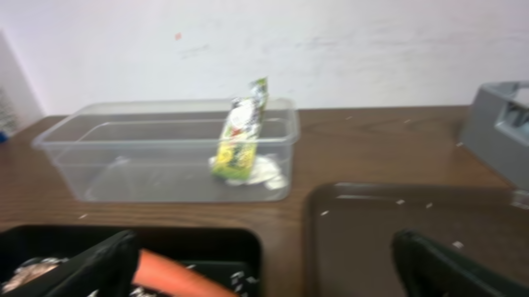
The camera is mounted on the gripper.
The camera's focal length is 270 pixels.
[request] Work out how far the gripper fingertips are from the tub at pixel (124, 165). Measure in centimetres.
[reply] roughly 28.4 centimetres
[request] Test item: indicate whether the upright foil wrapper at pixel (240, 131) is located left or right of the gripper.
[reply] left
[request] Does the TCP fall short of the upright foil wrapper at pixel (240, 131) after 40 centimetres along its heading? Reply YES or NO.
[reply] NO
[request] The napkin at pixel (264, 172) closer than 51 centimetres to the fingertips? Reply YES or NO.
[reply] YES
